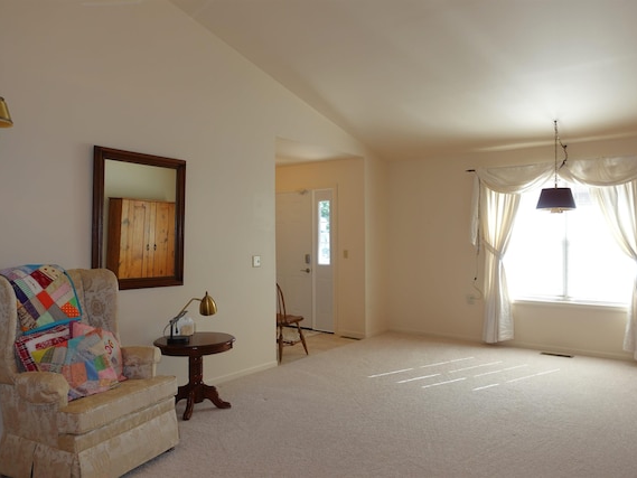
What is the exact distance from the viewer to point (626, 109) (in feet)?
15.7

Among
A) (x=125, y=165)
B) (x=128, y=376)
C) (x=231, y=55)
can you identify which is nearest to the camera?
(x=128, y=376)

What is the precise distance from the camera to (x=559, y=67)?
4.25m

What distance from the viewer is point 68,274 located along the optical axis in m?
3.25

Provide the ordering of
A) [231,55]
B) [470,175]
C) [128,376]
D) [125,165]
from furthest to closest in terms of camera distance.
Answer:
[470,175] > [231,55] > [125,165] > [128,376]

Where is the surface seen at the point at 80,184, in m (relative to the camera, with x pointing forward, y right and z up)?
(3.57, -1.73, 0.40)

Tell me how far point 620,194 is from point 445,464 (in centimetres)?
395

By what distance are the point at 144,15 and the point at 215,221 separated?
182 centimetres

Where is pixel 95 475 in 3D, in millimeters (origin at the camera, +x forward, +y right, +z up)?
(2577, -1165, -1235)

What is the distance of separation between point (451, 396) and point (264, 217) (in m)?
2.47

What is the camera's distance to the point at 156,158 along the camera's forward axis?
405 cm

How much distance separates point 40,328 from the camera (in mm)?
2899

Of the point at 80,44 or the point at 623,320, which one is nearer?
the point at 80,44

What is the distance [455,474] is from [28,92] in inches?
142

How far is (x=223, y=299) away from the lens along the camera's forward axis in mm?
4675

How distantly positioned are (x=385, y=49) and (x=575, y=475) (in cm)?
352

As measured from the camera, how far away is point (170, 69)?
13.8 ft

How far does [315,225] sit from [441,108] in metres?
2.54

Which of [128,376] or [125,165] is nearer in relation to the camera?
[128,376]

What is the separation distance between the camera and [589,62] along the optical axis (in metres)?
4.11

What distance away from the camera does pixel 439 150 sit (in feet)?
21.2

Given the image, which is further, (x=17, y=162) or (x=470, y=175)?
(x=470, y=175)

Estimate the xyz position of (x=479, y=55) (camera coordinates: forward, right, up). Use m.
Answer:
(4.27, 1.39, 1.59)
